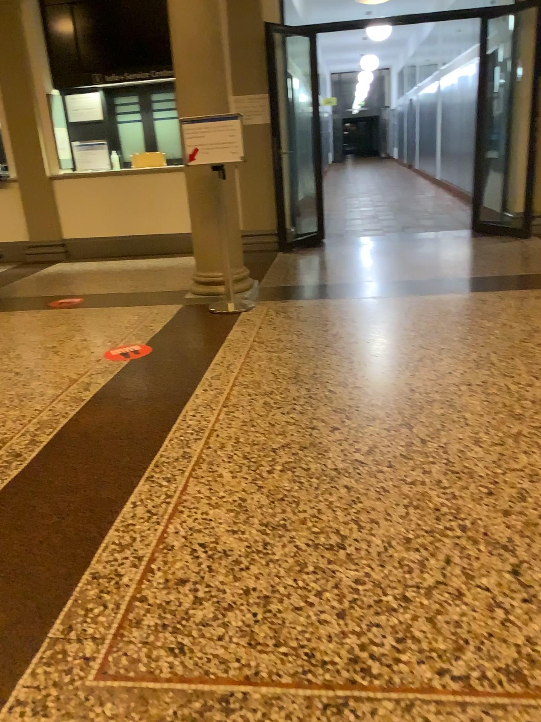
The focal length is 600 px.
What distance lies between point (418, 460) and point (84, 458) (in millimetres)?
1330

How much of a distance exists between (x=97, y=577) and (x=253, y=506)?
55 centimetres

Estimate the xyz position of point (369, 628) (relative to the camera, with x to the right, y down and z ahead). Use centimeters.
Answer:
(25, 67, 151)

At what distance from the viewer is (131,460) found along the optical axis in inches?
94.8

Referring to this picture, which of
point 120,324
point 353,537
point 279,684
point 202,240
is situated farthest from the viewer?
point 202,240

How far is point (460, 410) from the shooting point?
2635 millimetres

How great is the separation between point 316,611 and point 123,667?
497 millimetres

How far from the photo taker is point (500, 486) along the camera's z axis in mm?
2056

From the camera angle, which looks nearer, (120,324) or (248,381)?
(248,381)

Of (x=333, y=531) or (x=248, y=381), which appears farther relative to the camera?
(x=248, y=381)

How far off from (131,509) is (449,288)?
10.7ft

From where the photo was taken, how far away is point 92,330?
4223 mm

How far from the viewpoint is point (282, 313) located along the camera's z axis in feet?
13.9

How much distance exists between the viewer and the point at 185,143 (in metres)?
4.23

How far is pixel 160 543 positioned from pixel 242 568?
0.30 m

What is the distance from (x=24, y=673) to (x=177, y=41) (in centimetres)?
407

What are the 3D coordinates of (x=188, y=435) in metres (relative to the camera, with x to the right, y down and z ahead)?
(-0.35, 0.32, 2.59)

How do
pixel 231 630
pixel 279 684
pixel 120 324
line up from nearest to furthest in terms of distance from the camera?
1. pixel 279 684
2. pixel 231 630
3. pixel 120 324

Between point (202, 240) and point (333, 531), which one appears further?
point (202, 240)

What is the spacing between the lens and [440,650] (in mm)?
1429

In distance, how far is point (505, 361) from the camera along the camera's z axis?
3109 mm

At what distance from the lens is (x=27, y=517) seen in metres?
2.08

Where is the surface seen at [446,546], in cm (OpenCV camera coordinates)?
(52, 55, 179)
